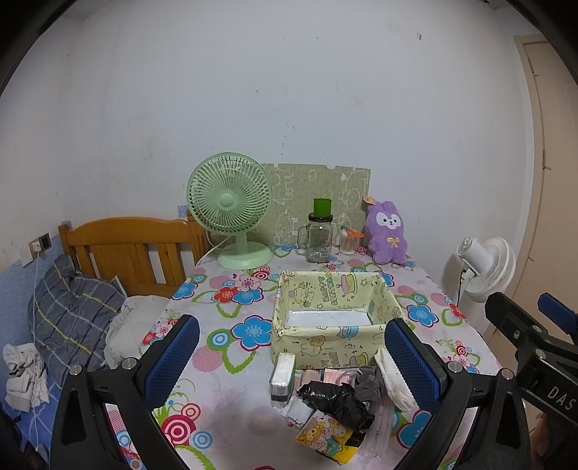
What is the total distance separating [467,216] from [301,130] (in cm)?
78.5

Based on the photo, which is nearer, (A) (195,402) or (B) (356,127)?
(A) (195,402)

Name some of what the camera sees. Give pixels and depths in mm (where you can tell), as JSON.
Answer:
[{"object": "green fan", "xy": [231, 208], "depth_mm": 507}, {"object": "yellow cartoon-print box", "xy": [336, 338], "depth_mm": 280}, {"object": "glass jar", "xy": [319, 237]}, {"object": "folded white cloth", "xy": [394, 380], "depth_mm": 228}, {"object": "flowered table", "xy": [231, 300], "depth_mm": 489}, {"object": "grey cloth", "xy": [369, 381], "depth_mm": 238}]

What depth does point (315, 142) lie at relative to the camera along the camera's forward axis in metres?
0.654

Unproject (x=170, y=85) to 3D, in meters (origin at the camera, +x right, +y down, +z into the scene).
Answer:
(-0.433, -0.599, 0.537)

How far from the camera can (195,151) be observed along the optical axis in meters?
0.652

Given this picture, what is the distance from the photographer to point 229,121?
24.30 inches

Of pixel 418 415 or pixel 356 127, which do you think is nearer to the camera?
pixel 418 415

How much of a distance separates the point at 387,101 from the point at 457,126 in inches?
13.17

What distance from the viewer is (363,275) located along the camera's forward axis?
0.410m

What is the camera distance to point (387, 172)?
68.9 cm

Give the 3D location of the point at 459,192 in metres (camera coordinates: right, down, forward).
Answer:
(0.697, -0.251, 0.703)

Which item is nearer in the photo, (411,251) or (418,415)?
(418,415)

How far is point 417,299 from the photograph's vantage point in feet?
1.579

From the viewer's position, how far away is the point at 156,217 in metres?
0.739

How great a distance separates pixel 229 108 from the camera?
1.962 feet

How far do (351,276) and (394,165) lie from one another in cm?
50.8

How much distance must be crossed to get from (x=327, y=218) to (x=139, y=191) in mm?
711
